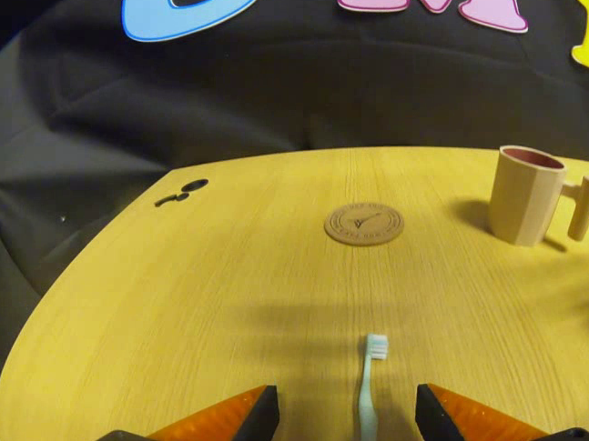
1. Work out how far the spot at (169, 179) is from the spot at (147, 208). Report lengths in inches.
My estimate is 5.6 in.
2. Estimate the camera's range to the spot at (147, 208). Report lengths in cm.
That's 48.3 cm.
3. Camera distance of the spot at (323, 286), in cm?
I'd say 24.7 cm.
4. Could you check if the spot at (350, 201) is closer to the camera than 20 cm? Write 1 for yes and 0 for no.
0
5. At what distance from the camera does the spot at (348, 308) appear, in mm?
Estimated at 220 mm.
